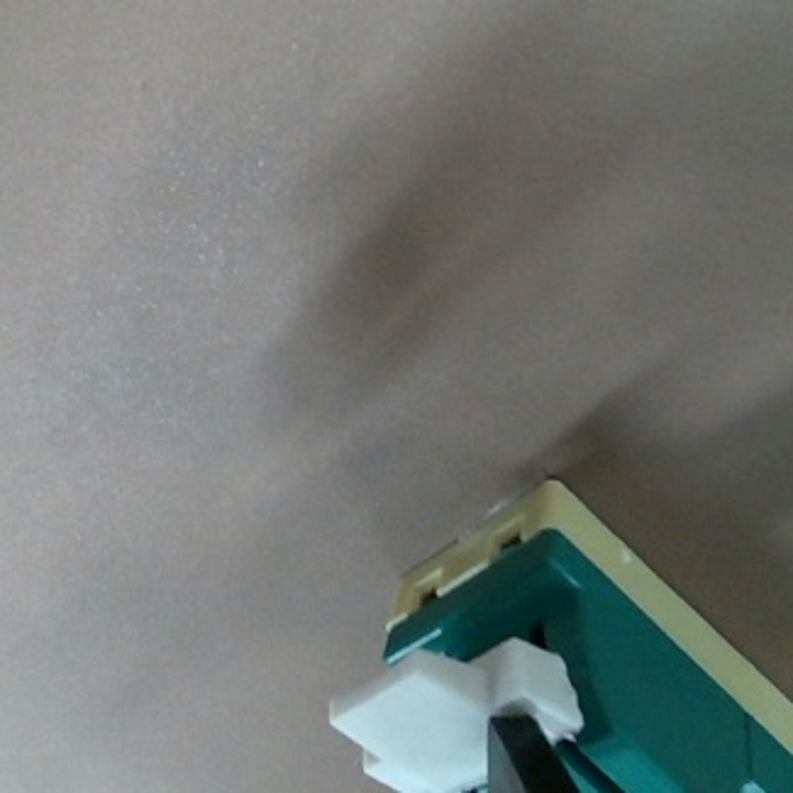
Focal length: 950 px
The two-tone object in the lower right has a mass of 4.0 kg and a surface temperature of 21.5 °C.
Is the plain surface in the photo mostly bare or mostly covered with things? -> The surface is mostly bare.
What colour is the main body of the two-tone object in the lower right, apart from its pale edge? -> It is dark green.
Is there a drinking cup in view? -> No, there is no drinking cup in view.
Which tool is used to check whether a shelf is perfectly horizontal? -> A spirit level
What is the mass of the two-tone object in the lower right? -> 4.0 kg
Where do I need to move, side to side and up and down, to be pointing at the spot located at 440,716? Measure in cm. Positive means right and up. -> [3.8, 0.8]
